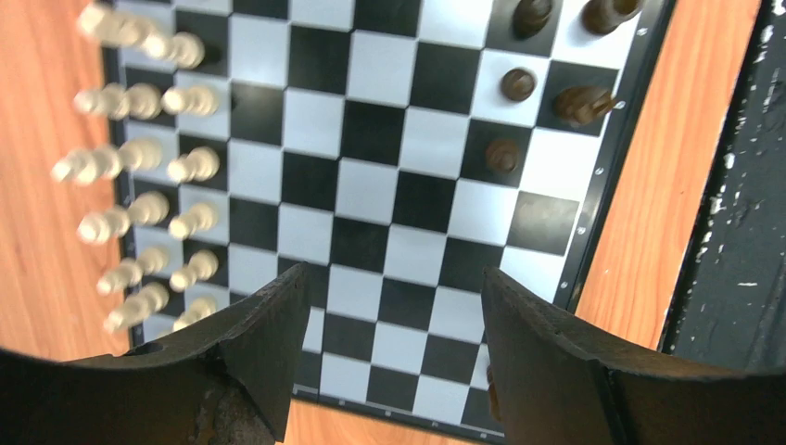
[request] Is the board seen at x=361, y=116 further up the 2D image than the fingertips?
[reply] Yes.
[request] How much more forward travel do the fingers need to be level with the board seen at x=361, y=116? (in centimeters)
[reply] I'd say 9 centimeters.
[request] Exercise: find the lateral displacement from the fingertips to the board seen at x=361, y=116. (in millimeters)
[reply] 19 millimeters left.
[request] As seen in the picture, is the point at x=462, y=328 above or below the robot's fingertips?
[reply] In the picture, the point at x=462, y=328 is below the robot's fingertips.
